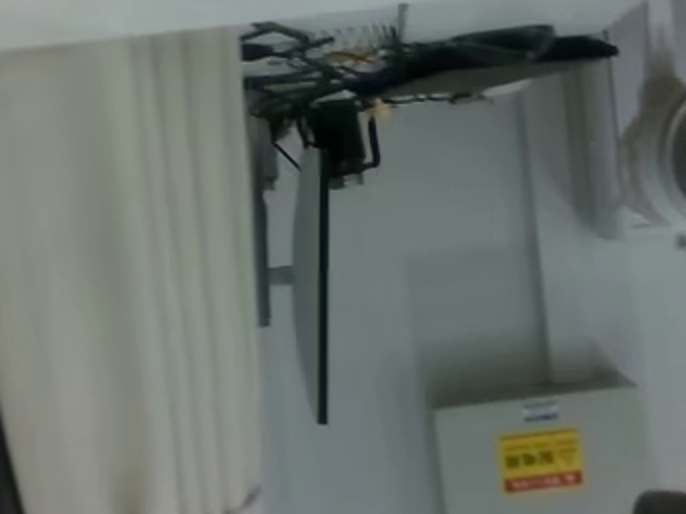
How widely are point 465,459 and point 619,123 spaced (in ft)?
3.44

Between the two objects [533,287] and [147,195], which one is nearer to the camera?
[147,195]

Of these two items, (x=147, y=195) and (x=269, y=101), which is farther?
(x=269, y=101)

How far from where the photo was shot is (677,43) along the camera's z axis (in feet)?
10.24

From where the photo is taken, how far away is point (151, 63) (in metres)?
0.78

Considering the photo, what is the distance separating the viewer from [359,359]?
3.56 meters

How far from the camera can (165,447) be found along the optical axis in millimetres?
807

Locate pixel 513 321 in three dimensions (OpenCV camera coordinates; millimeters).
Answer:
(485, 183, 3502)

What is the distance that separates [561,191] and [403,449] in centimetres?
87.0

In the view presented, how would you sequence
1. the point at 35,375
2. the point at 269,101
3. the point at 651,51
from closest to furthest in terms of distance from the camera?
1. the point at 35,375
2. the point at 269,101
3. the point at 651,51

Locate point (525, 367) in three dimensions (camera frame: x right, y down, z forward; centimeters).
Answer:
(51.8, 31.4, 350.0)

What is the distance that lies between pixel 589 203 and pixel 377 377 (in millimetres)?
782

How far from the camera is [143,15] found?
0.64 m

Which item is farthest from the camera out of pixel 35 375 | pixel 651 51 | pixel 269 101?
pixel 651 51

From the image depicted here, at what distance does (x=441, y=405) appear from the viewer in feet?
11.55

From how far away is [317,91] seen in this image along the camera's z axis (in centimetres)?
209.1

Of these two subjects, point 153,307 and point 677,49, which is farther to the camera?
point 677,49

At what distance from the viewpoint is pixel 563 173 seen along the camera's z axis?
3.45 meters

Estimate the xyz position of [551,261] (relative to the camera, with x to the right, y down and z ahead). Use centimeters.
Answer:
(58.6, 1.1, 346.7)

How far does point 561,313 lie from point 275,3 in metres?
2.91

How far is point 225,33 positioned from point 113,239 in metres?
0.18

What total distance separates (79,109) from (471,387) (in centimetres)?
285.0

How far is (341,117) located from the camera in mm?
2497
